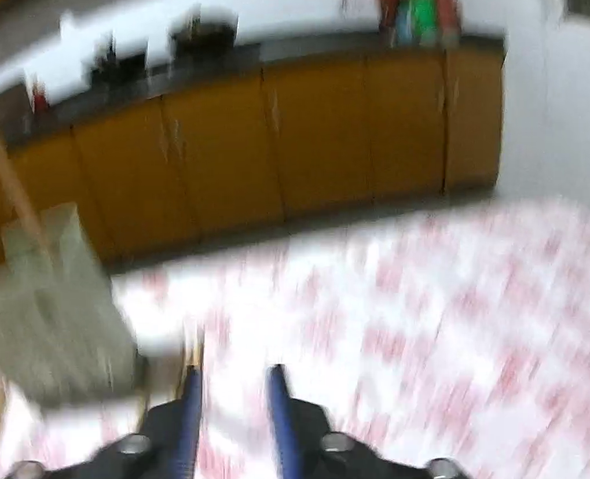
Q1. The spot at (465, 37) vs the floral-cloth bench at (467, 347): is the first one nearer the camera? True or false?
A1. False.

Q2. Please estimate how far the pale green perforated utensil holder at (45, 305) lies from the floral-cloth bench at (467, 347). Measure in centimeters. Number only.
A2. 32.3

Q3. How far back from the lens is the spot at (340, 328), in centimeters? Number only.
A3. 30.4

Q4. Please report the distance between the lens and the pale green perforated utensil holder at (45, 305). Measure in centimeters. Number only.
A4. 18.6

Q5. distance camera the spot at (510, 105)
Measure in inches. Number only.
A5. 55.9

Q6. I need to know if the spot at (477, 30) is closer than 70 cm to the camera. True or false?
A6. False.

